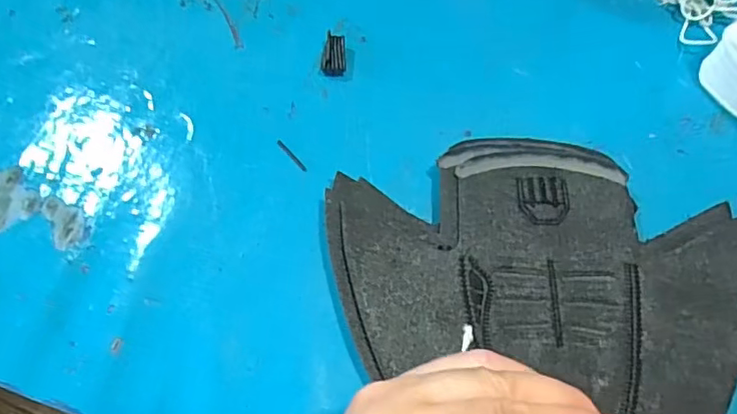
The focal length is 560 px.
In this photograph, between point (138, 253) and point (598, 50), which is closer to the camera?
point (138, 253)

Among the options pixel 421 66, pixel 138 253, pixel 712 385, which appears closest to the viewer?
pixel 712 385

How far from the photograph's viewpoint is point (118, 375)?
0.277 m

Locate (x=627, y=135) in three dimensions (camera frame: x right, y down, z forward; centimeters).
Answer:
(14.7, -4.1, 32.1)

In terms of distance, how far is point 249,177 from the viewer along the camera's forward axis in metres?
0.308

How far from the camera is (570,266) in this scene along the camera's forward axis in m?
0.282

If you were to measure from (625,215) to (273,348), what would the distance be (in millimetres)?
192

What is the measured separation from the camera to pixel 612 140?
1.048ft

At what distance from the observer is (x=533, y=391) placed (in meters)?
0.196

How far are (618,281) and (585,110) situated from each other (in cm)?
10.4

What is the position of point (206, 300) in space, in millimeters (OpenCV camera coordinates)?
(-84, 48, 292)

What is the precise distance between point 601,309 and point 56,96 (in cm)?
31.6

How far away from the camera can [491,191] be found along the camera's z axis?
0.294m

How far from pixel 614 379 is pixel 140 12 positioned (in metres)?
0.331

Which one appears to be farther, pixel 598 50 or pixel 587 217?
pixel 598 50

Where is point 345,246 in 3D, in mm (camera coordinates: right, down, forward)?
(-11, 20, 281)

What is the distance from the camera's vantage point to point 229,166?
0.309 metres

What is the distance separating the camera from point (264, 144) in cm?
31.4

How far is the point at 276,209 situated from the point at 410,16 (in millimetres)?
147

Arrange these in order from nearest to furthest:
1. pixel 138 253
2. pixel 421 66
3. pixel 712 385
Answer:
pixel 712 385, pixel 138 253, pixel 421 66

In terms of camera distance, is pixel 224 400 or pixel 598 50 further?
pixel 598 50

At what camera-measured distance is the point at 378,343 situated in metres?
0.265

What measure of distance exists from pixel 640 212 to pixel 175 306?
250mm
